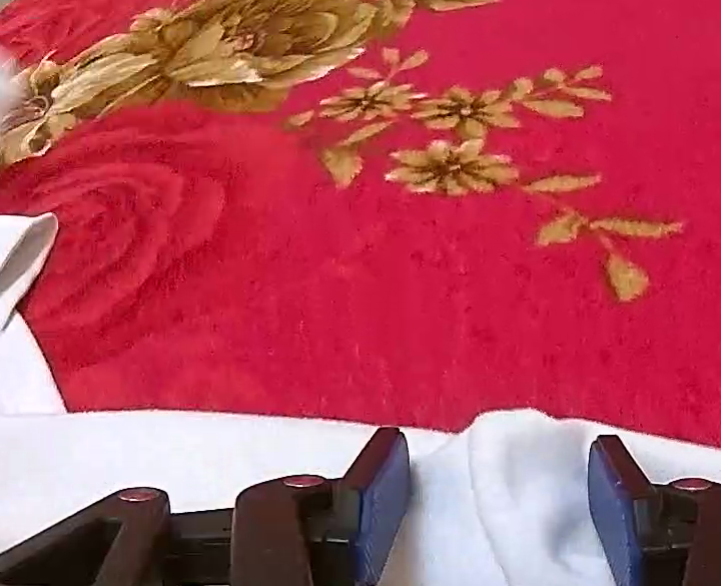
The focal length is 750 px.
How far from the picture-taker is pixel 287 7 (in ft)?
1.489

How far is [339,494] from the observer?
9.8 centimetres

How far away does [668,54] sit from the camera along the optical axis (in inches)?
11.79

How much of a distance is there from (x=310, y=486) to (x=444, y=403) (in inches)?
4.68

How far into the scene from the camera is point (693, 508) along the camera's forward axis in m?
0.086

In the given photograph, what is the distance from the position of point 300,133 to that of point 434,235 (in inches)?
4.17

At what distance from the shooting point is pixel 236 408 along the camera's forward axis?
0.236 metres

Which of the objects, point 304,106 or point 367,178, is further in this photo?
point 304,106

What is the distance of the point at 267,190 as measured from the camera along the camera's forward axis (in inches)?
12.34

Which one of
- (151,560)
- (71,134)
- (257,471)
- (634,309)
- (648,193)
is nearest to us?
(151,560)

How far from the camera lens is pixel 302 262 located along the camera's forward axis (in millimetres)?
274

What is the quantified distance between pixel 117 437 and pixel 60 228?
201 millimetres

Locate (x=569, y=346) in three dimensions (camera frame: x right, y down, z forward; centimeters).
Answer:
(6.0, 1.6, 21.1)

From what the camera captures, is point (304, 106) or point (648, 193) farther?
point (304, 106)

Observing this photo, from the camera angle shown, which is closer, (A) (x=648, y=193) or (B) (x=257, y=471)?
(B) (x=257, y=471)

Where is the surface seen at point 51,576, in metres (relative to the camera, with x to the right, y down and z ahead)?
(-0.035, 0.031, 0.074)

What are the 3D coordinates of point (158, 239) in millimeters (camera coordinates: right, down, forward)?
(-88, -22, 317)

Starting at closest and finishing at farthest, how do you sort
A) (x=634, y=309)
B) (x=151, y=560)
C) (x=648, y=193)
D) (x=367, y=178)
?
(x=151, y=560) < (x=634, y=309) < (x=648, y=193) < (x=367, y=178)

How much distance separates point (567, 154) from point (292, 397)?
135 mm

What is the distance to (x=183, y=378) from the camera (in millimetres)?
252

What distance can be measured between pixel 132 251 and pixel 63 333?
0.155 feet

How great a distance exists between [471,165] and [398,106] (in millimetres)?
65

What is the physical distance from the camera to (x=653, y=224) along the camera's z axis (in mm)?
232
